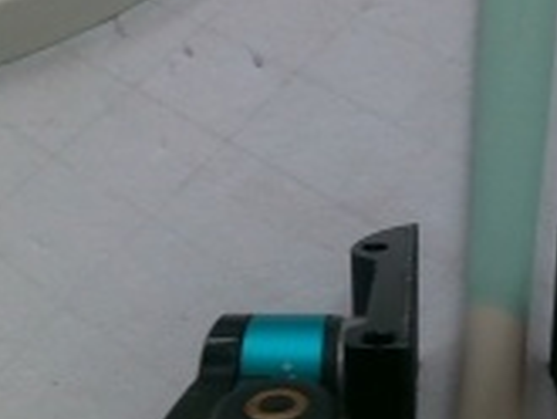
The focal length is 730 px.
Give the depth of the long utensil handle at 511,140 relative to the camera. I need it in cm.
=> 12.1 centimeters.
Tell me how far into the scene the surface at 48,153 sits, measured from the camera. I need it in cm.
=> 13.6 centimeters.
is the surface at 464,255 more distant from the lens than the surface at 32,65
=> No.
